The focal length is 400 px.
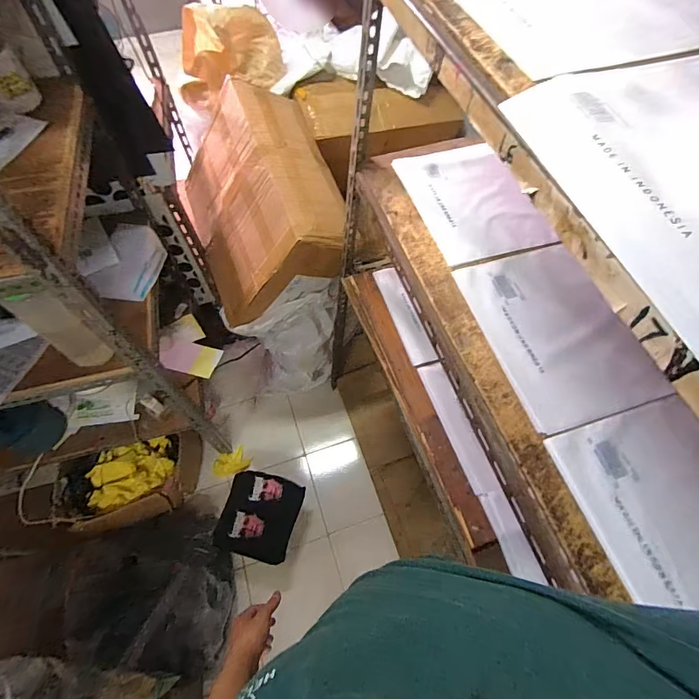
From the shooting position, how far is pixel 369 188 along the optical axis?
80.5 cm

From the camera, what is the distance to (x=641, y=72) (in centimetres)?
40.6

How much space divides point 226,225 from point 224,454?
84.1cm

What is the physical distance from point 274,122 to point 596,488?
3.701 feet

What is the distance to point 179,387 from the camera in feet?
3.95

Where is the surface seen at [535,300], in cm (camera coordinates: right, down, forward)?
(30.7, -8.1, 66.0)

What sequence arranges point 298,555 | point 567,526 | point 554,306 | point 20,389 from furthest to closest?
point 298,555, point 20,389, point 554,306, point 567,526

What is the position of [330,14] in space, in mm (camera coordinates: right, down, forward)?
(-71, -1244, 1490)

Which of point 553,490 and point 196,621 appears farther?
point 196,621

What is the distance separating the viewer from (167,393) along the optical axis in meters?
1.16

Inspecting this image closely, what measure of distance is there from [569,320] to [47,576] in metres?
1.63

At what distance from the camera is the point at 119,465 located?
137.1 cm

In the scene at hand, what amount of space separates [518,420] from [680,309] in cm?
32.0

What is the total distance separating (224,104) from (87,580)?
1572 millimetres

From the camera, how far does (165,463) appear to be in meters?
1.35

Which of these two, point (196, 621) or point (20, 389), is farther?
point (196, 621)

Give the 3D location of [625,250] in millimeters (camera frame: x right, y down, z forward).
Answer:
(209, -75, 303)

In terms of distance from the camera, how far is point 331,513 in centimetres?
141.7

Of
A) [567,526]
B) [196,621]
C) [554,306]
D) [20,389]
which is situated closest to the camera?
[567,526]

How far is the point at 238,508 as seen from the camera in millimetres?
1271

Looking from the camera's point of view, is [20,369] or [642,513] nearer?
[642,513]

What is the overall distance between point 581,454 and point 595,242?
336mm

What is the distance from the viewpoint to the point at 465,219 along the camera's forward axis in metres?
0.75
